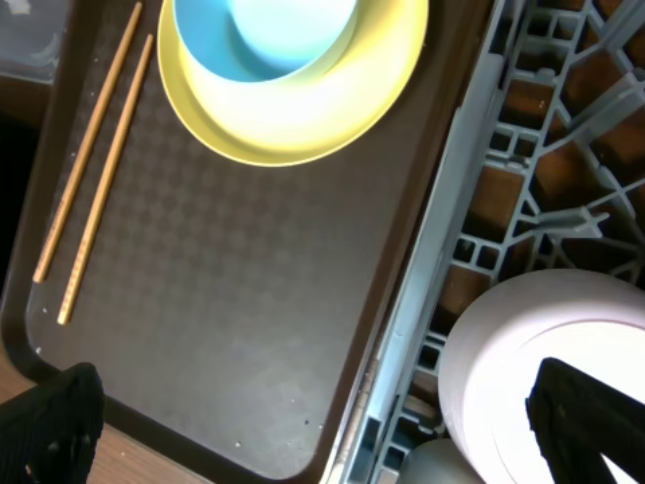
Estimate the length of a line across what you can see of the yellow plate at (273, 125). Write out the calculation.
Physical size ≈ 16.6 cm
Edges: (164, 83), (405, 83)
Apparent size = 405 − 164 = 241 px
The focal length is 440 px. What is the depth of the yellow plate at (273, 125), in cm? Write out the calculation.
Distance = focal length × physical size / apparent size = 440 × 16.6 / 241 = 30.3 cm
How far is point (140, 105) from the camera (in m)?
0.335
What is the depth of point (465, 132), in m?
0.176
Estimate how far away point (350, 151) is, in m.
0.289
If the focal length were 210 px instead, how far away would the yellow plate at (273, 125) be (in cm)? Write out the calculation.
Distance = focal length × physical size / apparent size = 210 × 16.6 / 241 = 14.5 cm
